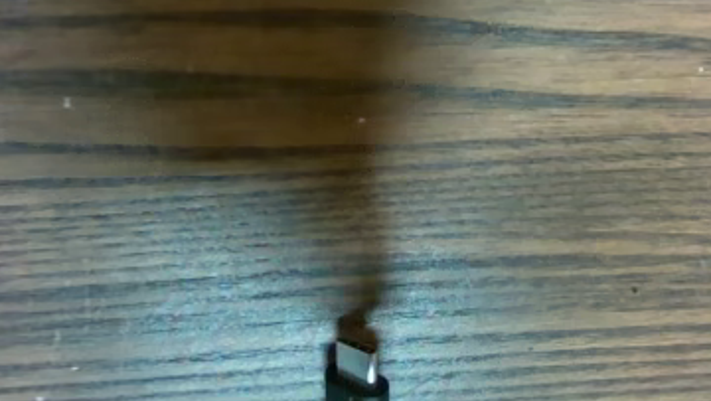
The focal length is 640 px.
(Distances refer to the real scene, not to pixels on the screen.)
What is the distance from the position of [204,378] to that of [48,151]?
1.84 inches

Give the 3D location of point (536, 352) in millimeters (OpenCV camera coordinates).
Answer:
(34, 29, 119)

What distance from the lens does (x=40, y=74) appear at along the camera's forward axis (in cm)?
9.1

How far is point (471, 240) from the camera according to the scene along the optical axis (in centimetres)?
10.7

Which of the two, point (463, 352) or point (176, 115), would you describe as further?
point (463, 352)

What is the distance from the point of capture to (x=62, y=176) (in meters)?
0.097

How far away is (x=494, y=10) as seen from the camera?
91 millimetres

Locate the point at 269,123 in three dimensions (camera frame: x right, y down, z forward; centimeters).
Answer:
(-1.2, -1.1, 9.6)

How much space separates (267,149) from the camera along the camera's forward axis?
0.320 ft

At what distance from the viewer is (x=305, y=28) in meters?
0.090

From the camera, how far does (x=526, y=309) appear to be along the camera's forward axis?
0.375ft

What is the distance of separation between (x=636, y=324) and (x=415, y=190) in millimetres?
53

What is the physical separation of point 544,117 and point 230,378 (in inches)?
2.78

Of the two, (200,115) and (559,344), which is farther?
(559,344)

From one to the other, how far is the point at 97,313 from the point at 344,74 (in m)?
0.057

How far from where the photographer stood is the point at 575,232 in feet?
0.354

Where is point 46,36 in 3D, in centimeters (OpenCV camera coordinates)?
(-4.1, -2.2, 8.9)

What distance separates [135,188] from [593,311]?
8.2 cm

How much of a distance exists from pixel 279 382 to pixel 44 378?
0.040m

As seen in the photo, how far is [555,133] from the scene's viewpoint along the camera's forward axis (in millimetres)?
100
